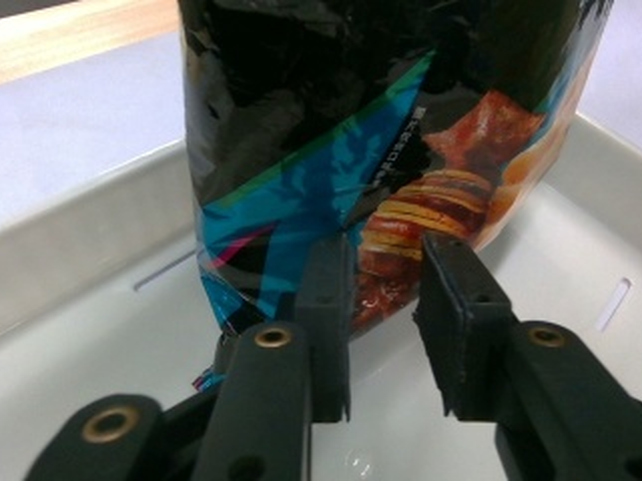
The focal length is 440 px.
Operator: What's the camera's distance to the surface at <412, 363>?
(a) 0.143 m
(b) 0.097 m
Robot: (a) 0.143 m
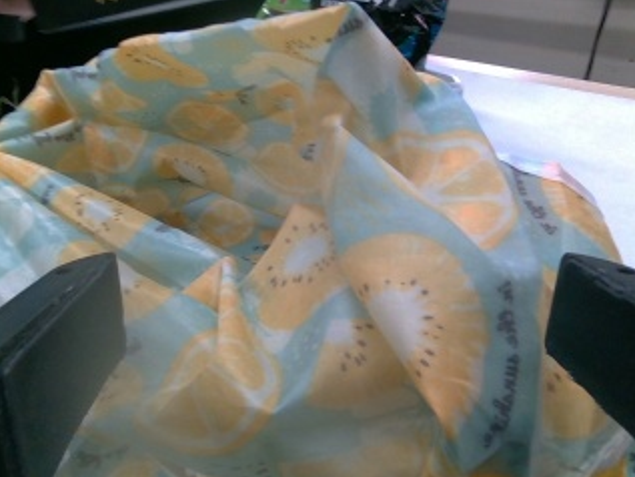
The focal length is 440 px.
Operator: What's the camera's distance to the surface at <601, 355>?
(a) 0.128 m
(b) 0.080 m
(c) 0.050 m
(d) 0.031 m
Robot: (b) 0.080 m
